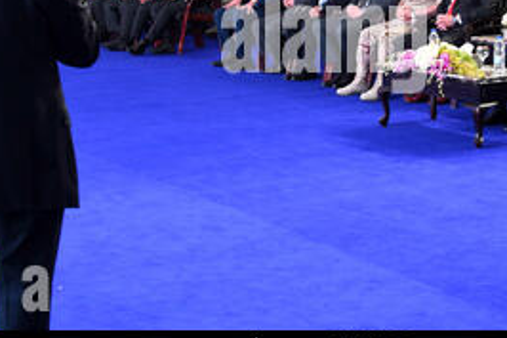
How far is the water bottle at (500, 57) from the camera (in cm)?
653.1
